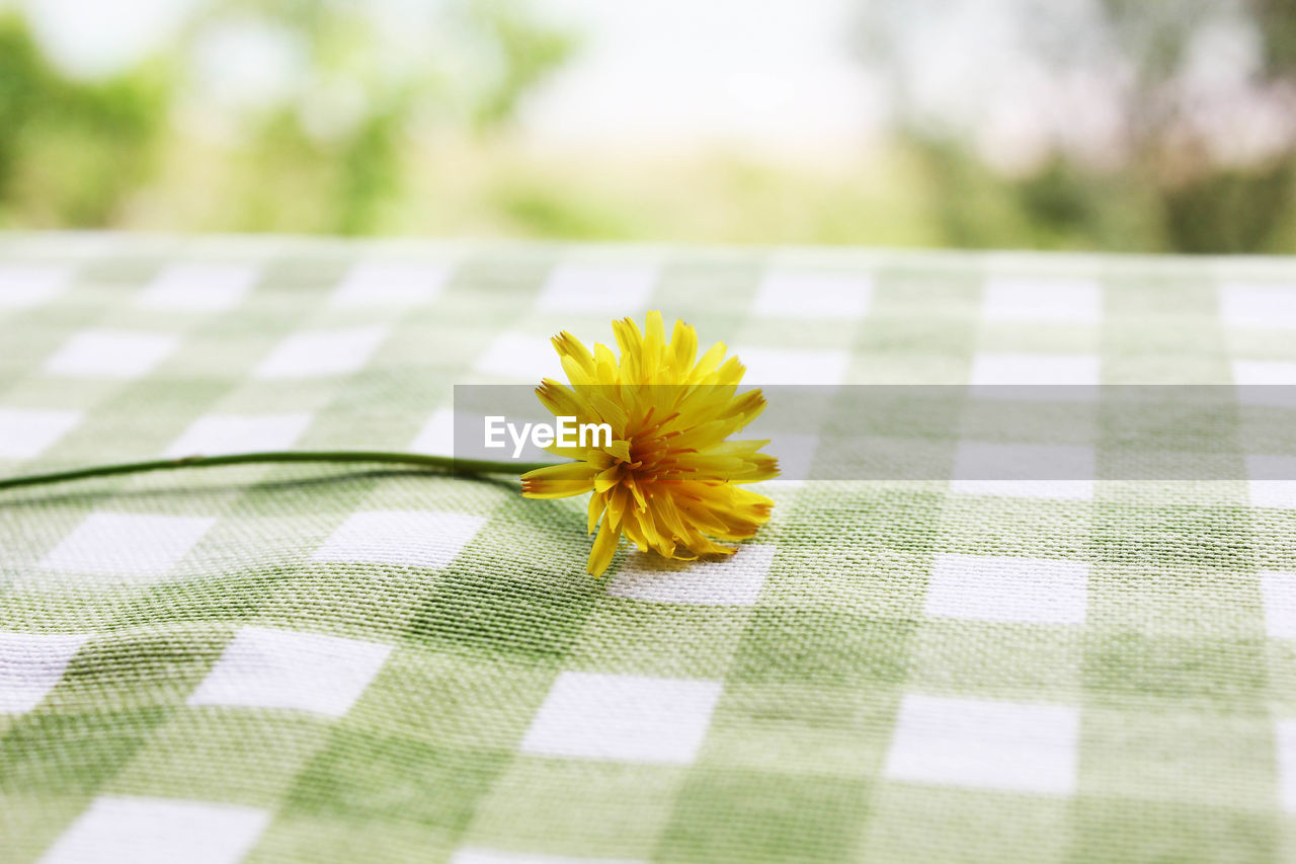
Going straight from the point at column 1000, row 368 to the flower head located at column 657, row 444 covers 8.5 centimeters.
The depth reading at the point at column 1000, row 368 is 27.3 centimeters.
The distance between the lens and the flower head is 21.0 centimeters.
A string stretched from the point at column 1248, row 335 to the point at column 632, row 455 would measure 12.0 centimeters.
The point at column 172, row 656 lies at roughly 20.9 centimeters from the camera.
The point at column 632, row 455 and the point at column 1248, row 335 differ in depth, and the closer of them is the point at column 632, row 455.
